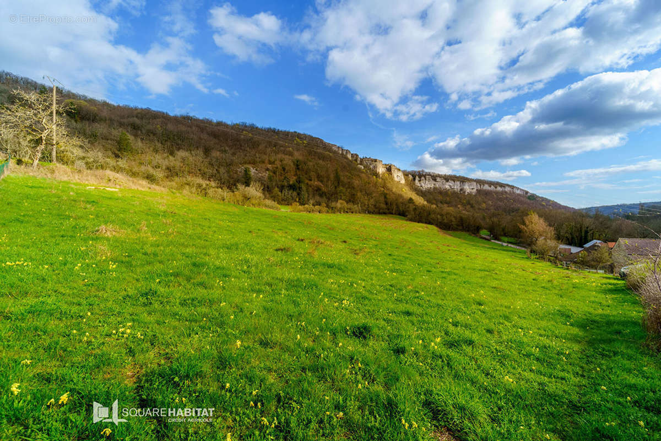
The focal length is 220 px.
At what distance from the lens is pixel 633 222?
261 inches

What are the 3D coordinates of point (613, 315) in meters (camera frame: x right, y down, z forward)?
(14.41, 4.83, 11.39)

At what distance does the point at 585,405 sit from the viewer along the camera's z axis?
494 cm

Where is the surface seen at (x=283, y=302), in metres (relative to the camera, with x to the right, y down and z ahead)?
(-1.71, 2.97, 8.13)

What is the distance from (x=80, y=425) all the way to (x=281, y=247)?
13.5 meters

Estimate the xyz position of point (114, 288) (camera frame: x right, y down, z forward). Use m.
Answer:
(-6.92, 2.18, 7.20)

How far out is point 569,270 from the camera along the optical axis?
1412 inches

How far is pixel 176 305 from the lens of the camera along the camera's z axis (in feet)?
22.5

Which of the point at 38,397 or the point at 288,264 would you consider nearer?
the point at 38,397

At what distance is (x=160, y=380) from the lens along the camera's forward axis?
4156 mm

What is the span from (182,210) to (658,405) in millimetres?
31329

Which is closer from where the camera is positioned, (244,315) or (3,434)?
(3,434)

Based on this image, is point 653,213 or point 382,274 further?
point 382,274

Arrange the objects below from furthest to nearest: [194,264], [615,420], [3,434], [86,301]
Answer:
[194,264]
[86,301]
[615,420]
[3,434]

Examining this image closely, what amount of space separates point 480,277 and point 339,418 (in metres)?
19.8

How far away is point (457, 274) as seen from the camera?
18.7 metres

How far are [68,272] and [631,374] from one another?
17182 mm

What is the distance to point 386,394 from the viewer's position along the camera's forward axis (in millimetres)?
4535

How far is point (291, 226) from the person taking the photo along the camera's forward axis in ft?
112

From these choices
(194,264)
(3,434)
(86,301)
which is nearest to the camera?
(3,434)

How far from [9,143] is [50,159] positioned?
476cm

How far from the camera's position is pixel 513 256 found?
4941cm

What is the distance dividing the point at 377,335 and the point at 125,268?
9746mm
